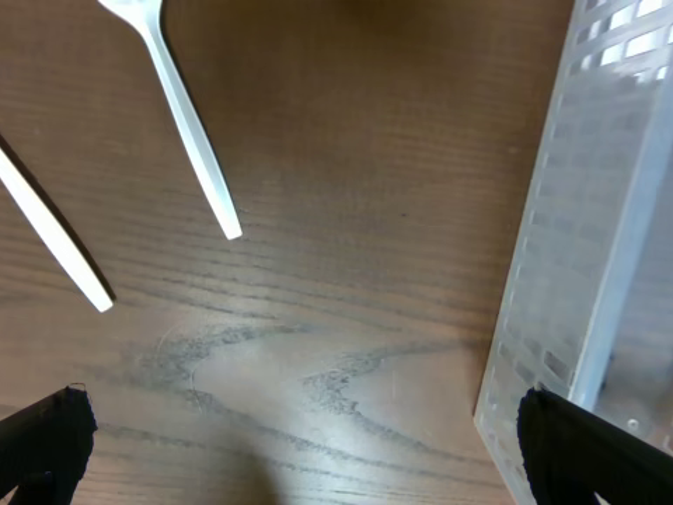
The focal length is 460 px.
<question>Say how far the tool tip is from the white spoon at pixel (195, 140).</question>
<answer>The distance separating the white spoon at pixel (195, 140) from the fingertips is 15.7 centimeters.</answer>
